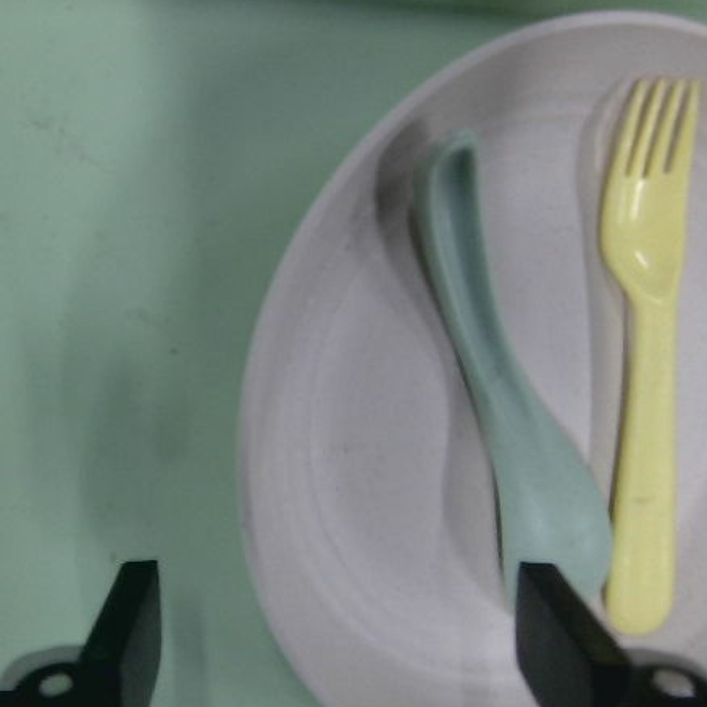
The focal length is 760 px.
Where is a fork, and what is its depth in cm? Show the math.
Location: (651, 162)
Opposite edges: (625, 631), (654, 80)
Size in the image = √((654 − 625)² + (631 − 80)²) = 552 px
Physical size ≈ 16.5 cm
Depth = focal length × physical size ÷ size in the image = 760 × 16.5 ÷ 552 = 22.7 cm
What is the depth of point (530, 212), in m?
0.22
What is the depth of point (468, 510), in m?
0.23
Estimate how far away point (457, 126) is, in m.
0.21
